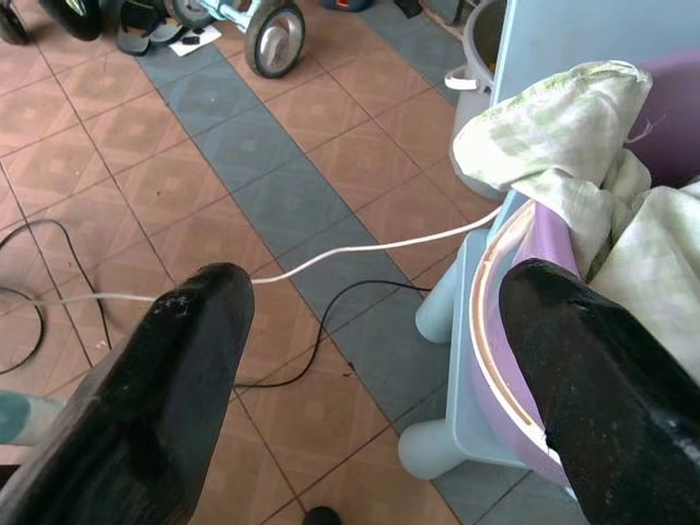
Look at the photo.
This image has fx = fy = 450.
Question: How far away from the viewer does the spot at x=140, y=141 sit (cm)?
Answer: 101.6

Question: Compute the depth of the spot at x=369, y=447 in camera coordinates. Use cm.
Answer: 75.7

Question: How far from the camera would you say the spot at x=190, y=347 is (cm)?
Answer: 6.5

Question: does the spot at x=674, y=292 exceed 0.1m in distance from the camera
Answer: Yes.

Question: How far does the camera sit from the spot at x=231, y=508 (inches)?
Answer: 28.3

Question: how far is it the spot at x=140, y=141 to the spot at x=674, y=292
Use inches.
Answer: 42.2

